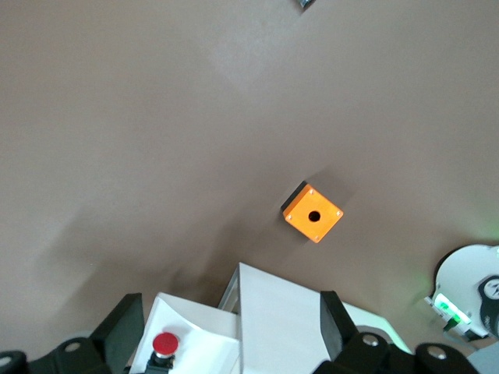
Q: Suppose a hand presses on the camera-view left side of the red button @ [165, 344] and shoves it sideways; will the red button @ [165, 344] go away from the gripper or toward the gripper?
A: toward the gripper
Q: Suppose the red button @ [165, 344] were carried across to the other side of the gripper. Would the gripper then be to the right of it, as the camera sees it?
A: no
